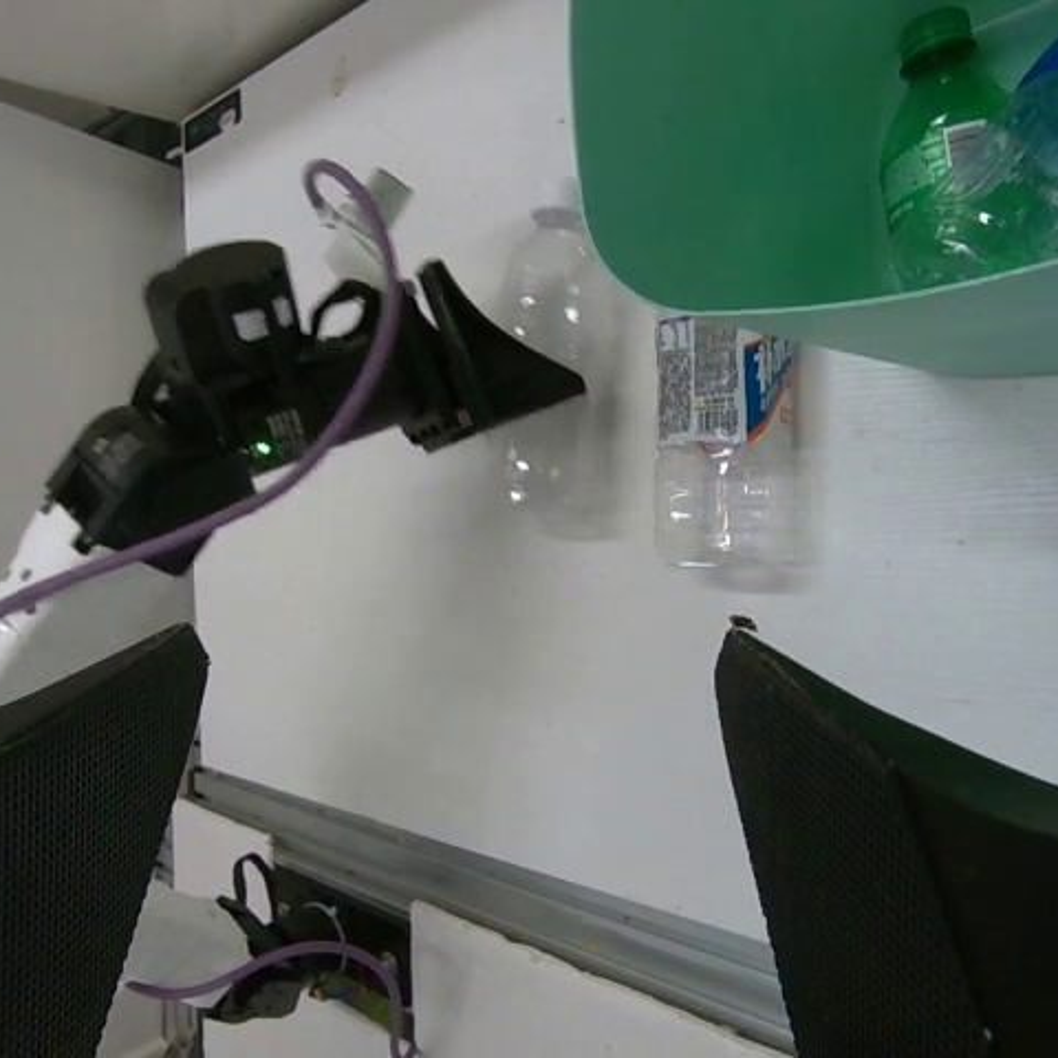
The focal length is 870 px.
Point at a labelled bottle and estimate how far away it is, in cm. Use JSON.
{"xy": [726, 461], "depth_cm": 46.6}
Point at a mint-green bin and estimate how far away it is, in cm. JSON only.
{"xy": [730, 115], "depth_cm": 32.2}
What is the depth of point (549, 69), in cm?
59.5
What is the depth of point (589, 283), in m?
0.58
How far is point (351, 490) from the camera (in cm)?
75.5
